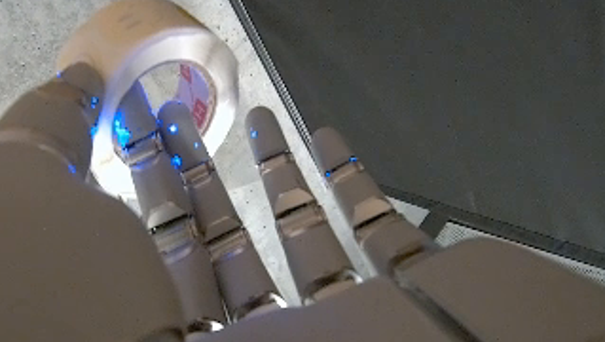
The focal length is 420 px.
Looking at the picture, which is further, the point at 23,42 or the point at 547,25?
the point at 23,42

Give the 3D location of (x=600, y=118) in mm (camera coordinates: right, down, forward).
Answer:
(336, -51, 602)

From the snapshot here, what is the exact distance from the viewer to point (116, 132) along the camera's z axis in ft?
0.414

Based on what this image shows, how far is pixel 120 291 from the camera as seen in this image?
4.7 cm

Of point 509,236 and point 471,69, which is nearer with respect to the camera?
point 471,69

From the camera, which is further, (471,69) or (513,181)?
(513,181)

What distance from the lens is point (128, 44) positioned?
0.123m

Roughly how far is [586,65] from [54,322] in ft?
2.084

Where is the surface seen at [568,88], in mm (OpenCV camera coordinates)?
(301, -85, 600)

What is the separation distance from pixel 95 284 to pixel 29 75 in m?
0.860

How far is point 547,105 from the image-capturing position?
2.079ft

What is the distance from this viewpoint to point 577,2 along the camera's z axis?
531mm

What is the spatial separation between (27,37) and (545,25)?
79.0cm

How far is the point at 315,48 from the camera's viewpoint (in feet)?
2.802

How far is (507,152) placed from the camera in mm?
727

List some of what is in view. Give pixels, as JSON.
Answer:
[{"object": "roll", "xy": [150, 82]}]

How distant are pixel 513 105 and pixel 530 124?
0.111ft

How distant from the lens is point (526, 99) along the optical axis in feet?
2.124
